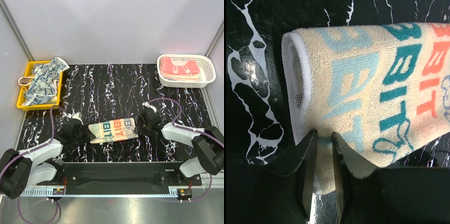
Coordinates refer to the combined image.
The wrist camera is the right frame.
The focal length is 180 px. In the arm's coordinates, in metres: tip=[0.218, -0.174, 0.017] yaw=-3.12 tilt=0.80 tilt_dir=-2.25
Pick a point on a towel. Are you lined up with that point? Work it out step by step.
Towel: at (371, 84)
Spot straight below the gripper: (323, 137)
Offset right in the picture ≈ 0.039 m
Offset up in the picture ≈ 0.041 m
Picture right, in the arm's axes = (cos(yaw), sin(yaw)) = (cos(-3.12), sin(-3.12)) = (-1.000, -0.022)
Picture up, in the arm's axes = (-sin(yaw), cos(yaw)) = (0.022, -1.000)
Move = offset right × picture right + offset up × picture up = 0.039 × (-1.000, -0.022) + 0.041 × (0.022, -1.000) = (-0.038, -0.042) m
Goal = tip + move = (0.218, -0.174) + (-0.038, -0.042) = (0.180, -0.216) m
Distance to move = √((-0.038)² + (-0.042)²) = 0.057 m
Lined up (within 0.02 m)? 0.057 ≥ 0.02, so no
